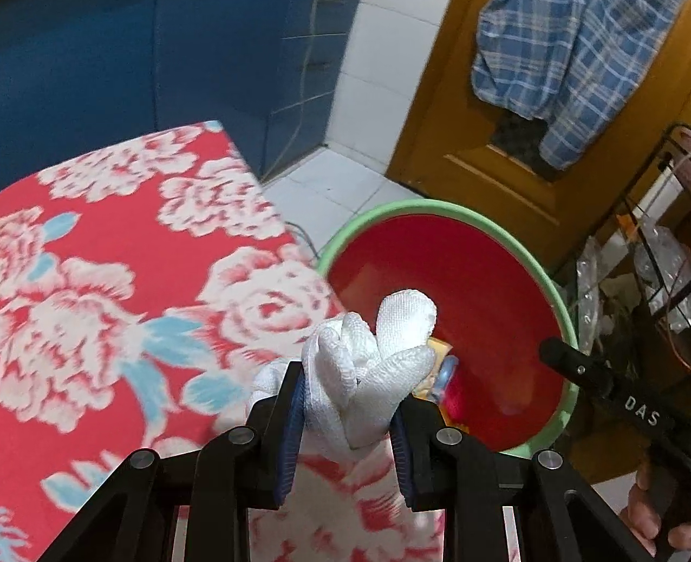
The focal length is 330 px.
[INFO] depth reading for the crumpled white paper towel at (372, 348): 4 inches
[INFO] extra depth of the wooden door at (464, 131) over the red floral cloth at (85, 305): 33 inches
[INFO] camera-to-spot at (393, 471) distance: 6 inches
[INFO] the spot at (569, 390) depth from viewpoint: 8 inches
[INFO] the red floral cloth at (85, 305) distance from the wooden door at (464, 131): 45 inches
